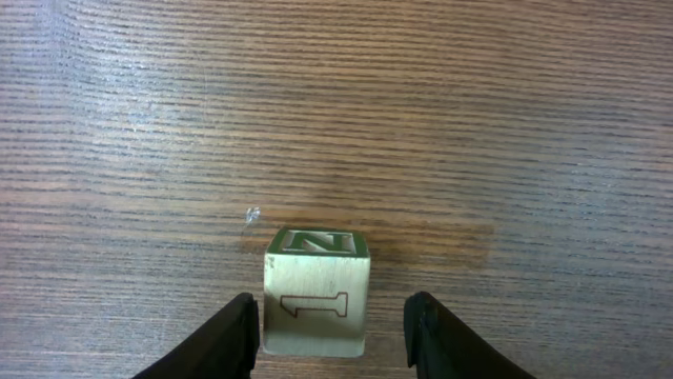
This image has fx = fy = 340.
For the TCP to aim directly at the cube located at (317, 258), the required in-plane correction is 0.5 cm left and 1.6 cm up.
